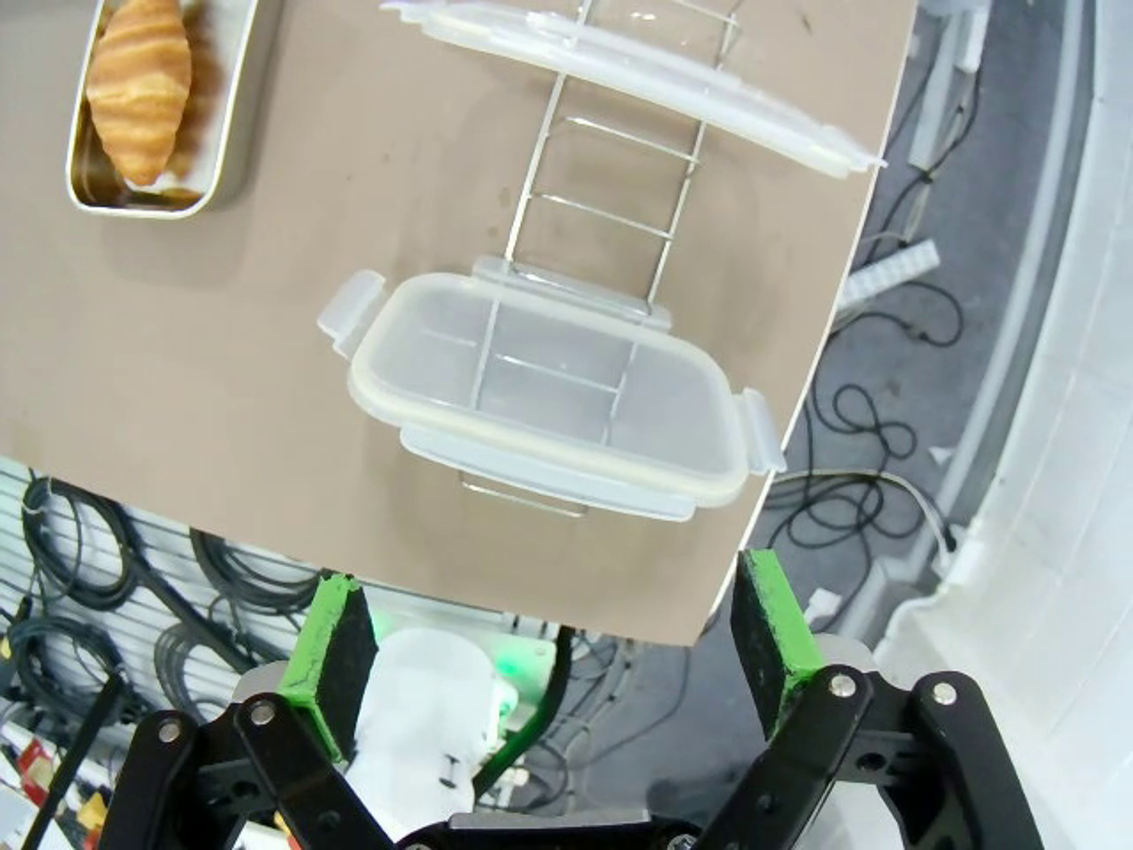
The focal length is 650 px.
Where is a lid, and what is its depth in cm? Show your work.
Pixel: (540, 394)
Edges: (321, 323), (781, 466)
Size in pixels = √((781 - 321)² + (466 - 323)²) = 482 px
True size ≈ 22.9 cm
Distance from the camera = focal length · true size / size in pixels = 650 · 22.9 / 482 = 30.9 cm
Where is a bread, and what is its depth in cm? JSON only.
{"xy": [138, 78], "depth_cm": 28.2}
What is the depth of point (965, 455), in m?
1.387
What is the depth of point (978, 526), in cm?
134.5
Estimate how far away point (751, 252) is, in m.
0.382
